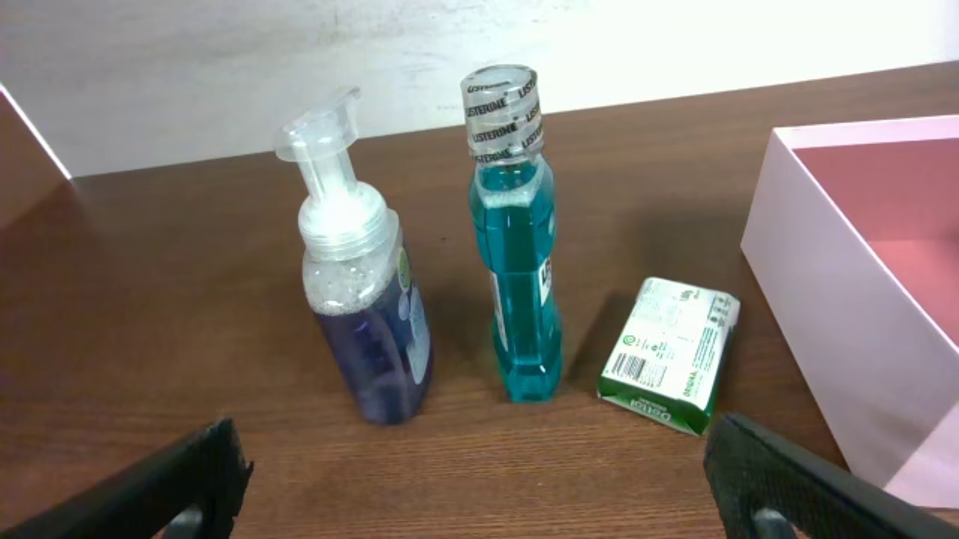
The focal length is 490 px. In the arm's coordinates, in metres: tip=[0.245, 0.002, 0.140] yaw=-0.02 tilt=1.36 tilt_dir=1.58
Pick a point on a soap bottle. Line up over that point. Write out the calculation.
Soap bottle: pixel (367, 324)
Going straight down, the gripper lands: below the image
Error right in the image ~ -0.063 m
Error up in the image ~ 0.109 m
Image right, in the arm's axes = (cos(yaw), sin(yaw)) = (cos(-0.02), sin(-0.02)) = (1.000, -0.020)
Image up, in the arm's axes = (-sin(yaw), cos(yaw)) = (0.020, 1.000)
Move = error right * image right + error up * image up = -0.063 * (1.000, -0.020) + 0.109 * (0.020, 1.000) = (-0.061, 0.110) m
Goal = tip + move = (0.245, 0.002) + (-0.061, 0.110) = (0.184, 0.112) m
Distance to move = sqrt((-0.061)**2 + 0.110**2) = 0.126 m
Lined up before the move (within 0.02 m)? 0.126 >= 0.02, so no
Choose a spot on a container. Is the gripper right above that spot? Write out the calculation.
Container: pixel (839, 270)
Going straight down, the gripper lands: below the image
Error right in the image ~ 0.161 m
Error up in the image ~ 0.127 m
Image right, in the arm's axes = (cos(yaw), sin(yaw)) = (cos(-0.02), sin(-0.02)) = (1.000, -0.020)
Image up, in the arm's axes = (-sin(yaw), cos(yaw)) = (0.020, 1.000)
Move = error right * image right + error up * image up = 0.161 * (1.000, -0.020) + 0.127 * (0.020, 1.000) = (0.164, 0.124) m
Goal = tip + move = (0.245, 0.002) + (0.164, 0.124) = (0.409, 0.126) m
Distance to move = sqrt(0.164**2 + 0.124**2) = 0.206 m
Lined up (within 0.02 m)? 0.206 >= 0.02, so no
